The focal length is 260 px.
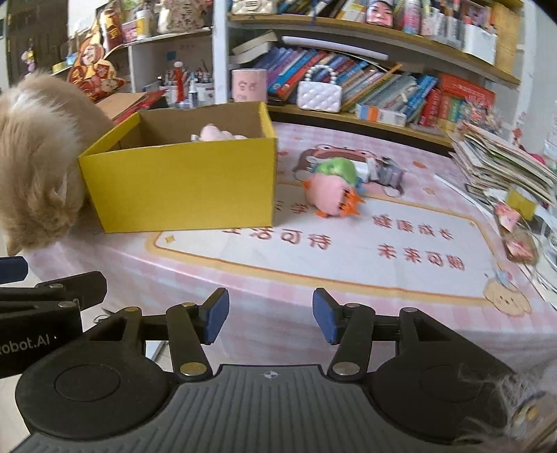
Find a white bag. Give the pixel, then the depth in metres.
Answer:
[319, 95], 0.678 metres

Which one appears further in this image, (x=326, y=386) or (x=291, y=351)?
(x=291, y=351)

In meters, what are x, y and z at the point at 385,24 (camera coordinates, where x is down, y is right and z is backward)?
(-0.584, 0.330, -0.502)

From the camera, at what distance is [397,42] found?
1.881 ft

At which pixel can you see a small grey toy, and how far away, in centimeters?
(386, 174), 42.6 centimeters

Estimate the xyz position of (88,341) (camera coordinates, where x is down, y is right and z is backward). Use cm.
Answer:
(3.2, -5.3, -5.8)

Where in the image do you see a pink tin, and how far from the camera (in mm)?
(249, 85), 588 mm

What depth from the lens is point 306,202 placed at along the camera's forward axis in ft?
1.286

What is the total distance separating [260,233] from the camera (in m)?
0.333

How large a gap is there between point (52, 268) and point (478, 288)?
0.794m

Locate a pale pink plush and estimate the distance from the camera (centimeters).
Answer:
(218,133), 40.7 centimeters

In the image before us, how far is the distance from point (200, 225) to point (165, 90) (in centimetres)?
76.3

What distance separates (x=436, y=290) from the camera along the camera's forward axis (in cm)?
25.9

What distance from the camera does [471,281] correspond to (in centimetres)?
26.8

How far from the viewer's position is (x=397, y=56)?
0.631 m

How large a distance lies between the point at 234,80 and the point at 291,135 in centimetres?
21.2

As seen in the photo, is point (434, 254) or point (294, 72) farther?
point (294, 72)

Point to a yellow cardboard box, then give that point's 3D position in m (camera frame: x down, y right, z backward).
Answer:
(181, 181), at (-0.057, -0.100, -0.284)

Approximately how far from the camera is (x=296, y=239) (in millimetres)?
327

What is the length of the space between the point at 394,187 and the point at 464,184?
247 mm

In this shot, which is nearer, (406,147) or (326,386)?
(326,386)

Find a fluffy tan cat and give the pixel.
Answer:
(38, 153)

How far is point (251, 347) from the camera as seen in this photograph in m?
0.317
